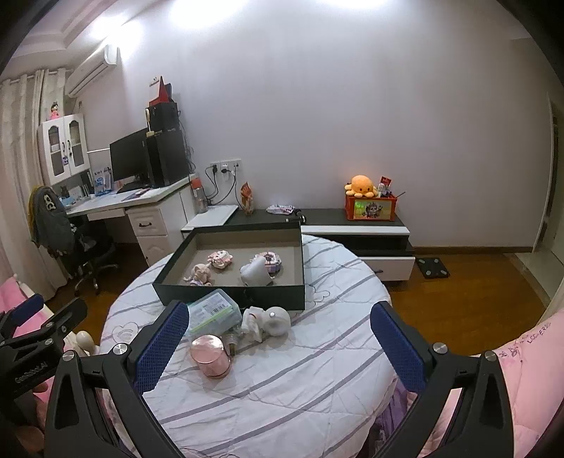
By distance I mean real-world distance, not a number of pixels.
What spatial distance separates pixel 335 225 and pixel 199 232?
94.2 cm

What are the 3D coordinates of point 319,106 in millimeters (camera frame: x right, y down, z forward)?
(274, -893, 1223)

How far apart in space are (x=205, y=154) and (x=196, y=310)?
147.4 cm

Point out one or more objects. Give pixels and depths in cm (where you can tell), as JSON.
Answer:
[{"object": "clear plastic box", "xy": [211, 311]}, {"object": "white figurine", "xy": [267, 319], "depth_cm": 29.2}, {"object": "dark open box", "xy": [258, 296], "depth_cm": 34.3}, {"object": "low cabinet", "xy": [352, 225], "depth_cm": 128.7}, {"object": "pink round jar", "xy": [211, 356], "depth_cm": 23.5}]

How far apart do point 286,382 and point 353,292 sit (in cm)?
20.5

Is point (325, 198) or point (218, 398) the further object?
point (325, 198)

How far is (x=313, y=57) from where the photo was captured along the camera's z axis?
3.431ft

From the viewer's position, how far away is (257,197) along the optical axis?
1599 mm

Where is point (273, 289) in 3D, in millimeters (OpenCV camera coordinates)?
(-7, 74, 334)

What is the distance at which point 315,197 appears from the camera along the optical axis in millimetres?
1539

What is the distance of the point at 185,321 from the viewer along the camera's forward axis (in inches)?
4.06

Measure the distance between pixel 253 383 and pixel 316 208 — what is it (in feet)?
4.644

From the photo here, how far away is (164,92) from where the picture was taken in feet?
3.505

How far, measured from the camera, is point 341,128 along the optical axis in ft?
4.173

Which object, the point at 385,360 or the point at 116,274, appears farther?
the point at 116,274

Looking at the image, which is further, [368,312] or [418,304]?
[418,304]

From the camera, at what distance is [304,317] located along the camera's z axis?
0.337 meters

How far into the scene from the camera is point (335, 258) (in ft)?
1.538
